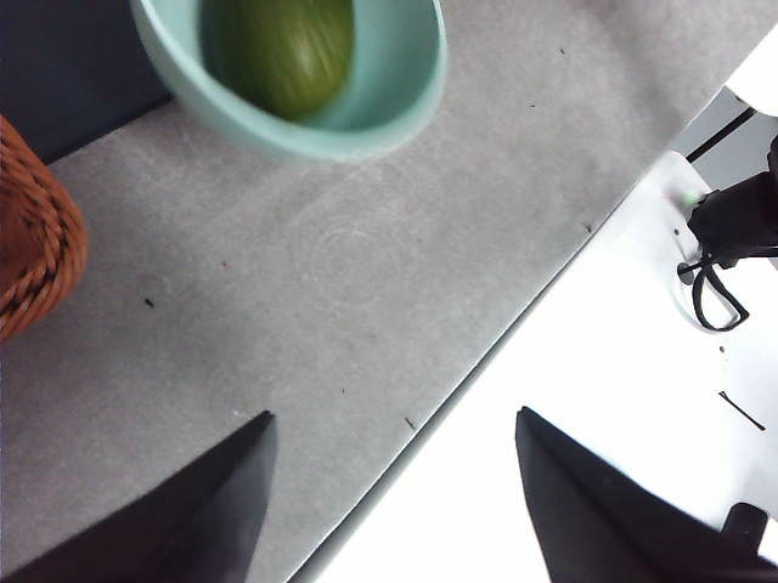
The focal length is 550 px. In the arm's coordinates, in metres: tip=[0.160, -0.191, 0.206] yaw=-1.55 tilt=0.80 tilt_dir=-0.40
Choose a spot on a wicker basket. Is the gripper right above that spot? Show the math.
Wicker basket: pixel (41, 224)
Where the gripper would land: (259, 466)
Offset right in the image ≈ -0.103 m
Offset up in the image ≈ 0.088 m
Image right, in the arm's axes = (cos(yaw), sin(yaw)) = (cos(-1.55), sin(-1.55)) = (0.021, -1.000)
Image up, in the arm's axes = (-sin(yaw), cos(yaw)) = (1.000, 0.021)
Move = offset right × image right + offset up × image up = -0.103 × (0.021, -1.000) + 0.088 × (1.000, 0.021) = (0.086, 0.105) m
Target = tip + move = (0.160, -0.191) + (0.086, 0.105) = (0.246, -0.086) m
Distance to move = √(0.086² + 0.105²) = 0.136 m
Lined up (within 0.02 m)? 0.136 ≥ 0.02, so no
